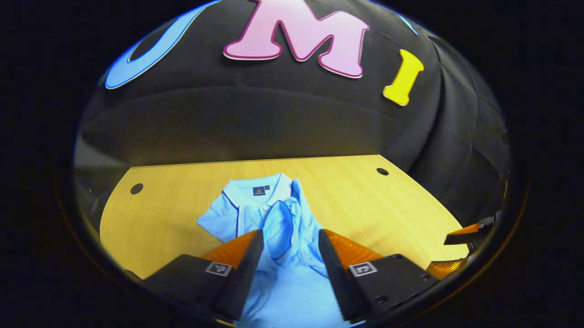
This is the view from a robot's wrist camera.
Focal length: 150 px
Distance of the shirt near [273, 237] from the lens, in centimeters?
21.2cm
Estimate depth: point [192, 192]. [centimeters]
28.4cm
what is distance of point [236, 187] to the camera
[centimeters]
31.9cm
For the log: distance between the shirt near [273, 237] and point [339, 238], in centimeters?
13.2cm
When you look at this photo, can you tell me which of the two, point [352, 71] or point [339, 238], is positioned farther away from the camera that took it?
point [352, 71]
